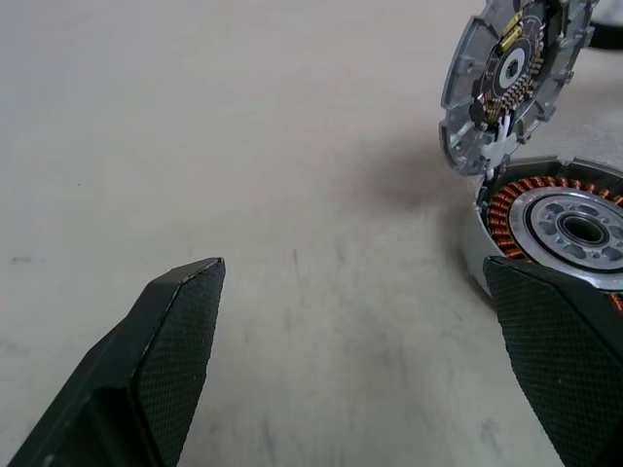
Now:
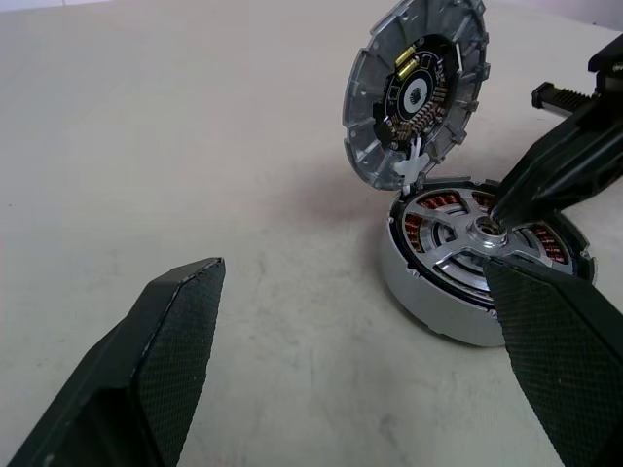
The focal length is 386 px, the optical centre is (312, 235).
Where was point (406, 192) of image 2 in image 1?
[490, 176]
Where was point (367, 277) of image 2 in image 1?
[450, 267]
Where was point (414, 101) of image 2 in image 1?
[509, 75]
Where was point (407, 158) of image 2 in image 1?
[495, 139]
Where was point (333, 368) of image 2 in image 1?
[424, 364]
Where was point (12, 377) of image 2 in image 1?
hidden
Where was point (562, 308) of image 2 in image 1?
on the gripper
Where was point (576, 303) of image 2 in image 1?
on the gripper
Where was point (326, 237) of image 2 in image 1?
[402, 225]
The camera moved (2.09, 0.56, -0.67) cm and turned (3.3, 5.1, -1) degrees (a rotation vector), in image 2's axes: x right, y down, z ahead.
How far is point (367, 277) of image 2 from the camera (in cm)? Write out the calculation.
Same point in image 1: (450, 267)
Lens distortion: small
Corrected for the turn = (450, 267) rotated by (-3.3, -5.1, 1) degrees = (412, 290)
Parallax in x = 412 - 367 = 45 px
Pixels from centre = 412 - 312 = 100 px
Depth = (focal length × move right - pixels from centre × move ahead) / parallax = (386 × 2.09 - 100 × (-0.67)) / 45 = (806.74 - (-67)) / 45 = 873.74 / 45 = 19.4 cm
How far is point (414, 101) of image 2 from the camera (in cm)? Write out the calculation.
Same point in image 1: (509, 75)
Lens distortion: small
Corrected for the turn = (509, 75) rotated by (-3.3, -5.1, 1) degrees = (466, 109)
Parallax in x = 466 - 414 = 52 px
Pixels from centre = 466 - 312 = 154 px
Depth = (focal length × move right - pixels from centre × move ahead) / parallax = (386 × 2.09 - 154 × (-0.67)) / 52 = (806.74 - (-103.18)) / 52 = 909.92 / 52 = 17.5 cm
